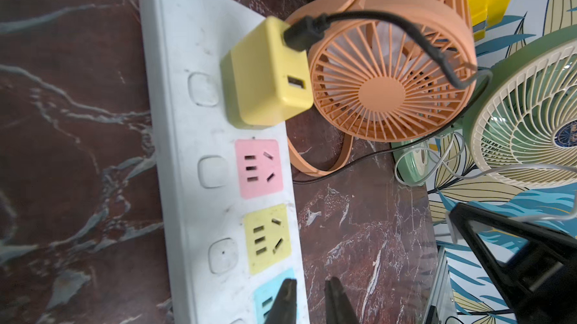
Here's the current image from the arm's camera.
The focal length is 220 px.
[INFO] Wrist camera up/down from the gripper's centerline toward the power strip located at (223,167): up
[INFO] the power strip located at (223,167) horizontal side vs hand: left
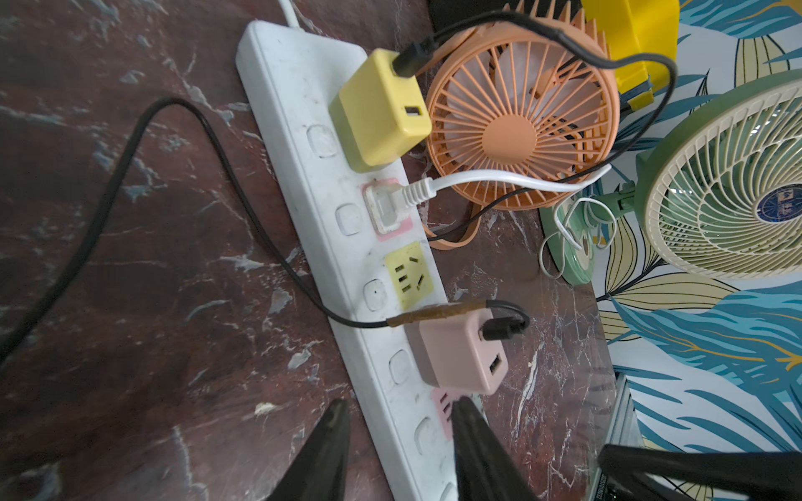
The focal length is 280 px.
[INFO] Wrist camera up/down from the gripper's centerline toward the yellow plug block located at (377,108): up
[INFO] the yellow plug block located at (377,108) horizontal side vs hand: left
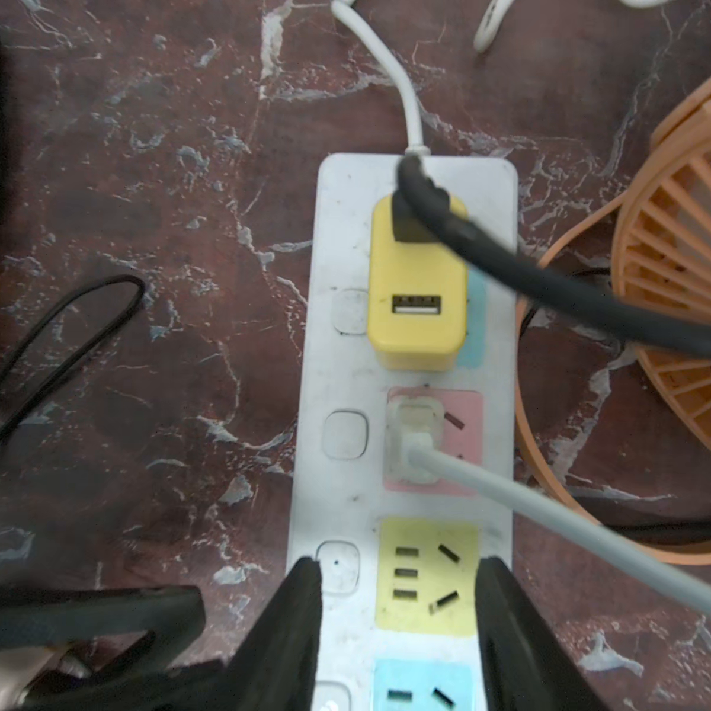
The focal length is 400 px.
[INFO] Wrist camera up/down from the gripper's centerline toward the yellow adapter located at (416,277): up
